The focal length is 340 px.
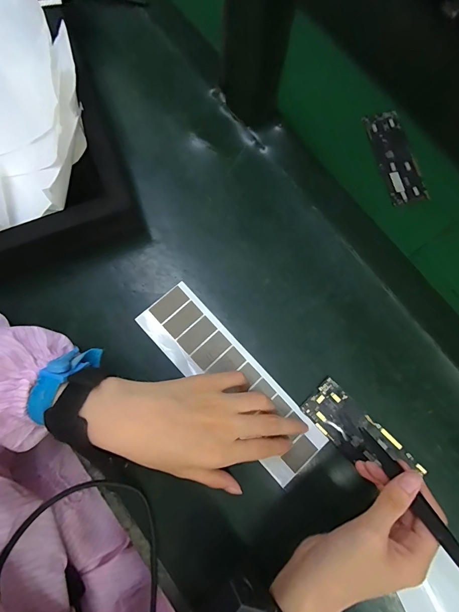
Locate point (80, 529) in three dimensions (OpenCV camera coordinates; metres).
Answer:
(-0.157, 0.235, 0.357)

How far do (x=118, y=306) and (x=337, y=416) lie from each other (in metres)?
0.249

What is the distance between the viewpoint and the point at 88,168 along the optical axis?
0.339 metres

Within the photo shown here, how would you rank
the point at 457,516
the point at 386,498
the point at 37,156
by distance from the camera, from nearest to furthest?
the point at 386,498
the point at 457,516
the point at 37,156

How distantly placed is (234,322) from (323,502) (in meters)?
0.188

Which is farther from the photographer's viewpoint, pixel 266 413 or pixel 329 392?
pixel 329 392

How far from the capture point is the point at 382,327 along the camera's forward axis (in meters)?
0.355

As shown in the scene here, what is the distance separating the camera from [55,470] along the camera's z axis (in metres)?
0.371

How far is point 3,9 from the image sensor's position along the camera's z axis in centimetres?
37.1

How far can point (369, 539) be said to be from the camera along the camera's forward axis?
0.243 meters

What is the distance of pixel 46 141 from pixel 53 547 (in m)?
0.387

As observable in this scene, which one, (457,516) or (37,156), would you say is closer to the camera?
(457,516)

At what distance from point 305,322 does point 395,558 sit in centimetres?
20.2

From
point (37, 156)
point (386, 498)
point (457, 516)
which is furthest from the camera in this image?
point (37, 156)

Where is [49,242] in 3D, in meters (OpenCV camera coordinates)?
(-0.178, -0.063, 0.335)

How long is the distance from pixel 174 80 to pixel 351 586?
0.528m

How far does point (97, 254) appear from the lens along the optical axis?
0.374m

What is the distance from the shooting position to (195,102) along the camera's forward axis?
1.324 ft

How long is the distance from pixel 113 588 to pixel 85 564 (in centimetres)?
3.8

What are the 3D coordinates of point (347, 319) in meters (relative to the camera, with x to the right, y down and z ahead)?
(0.124, 0.014, 0.358)

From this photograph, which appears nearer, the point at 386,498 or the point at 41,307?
the point at 386,498

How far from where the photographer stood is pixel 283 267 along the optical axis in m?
0.374

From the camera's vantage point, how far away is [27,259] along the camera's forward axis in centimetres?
35.0
